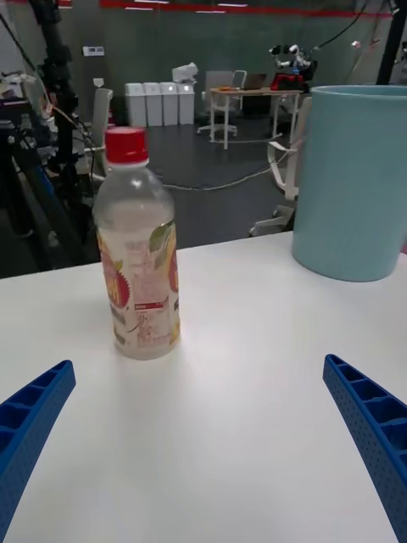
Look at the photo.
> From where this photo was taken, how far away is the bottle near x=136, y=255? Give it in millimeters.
267
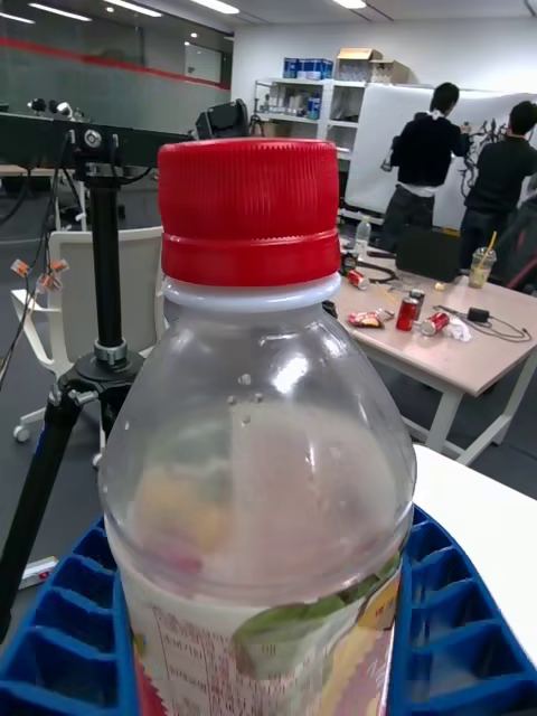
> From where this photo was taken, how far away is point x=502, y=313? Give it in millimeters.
1672
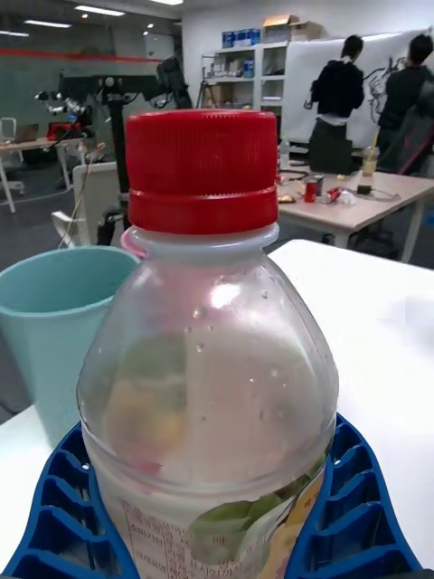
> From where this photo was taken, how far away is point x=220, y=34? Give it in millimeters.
6978
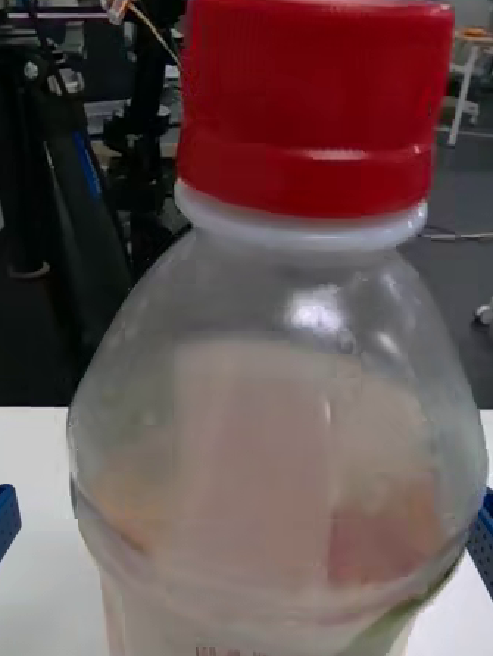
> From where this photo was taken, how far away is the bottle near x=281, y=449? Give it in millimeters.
65
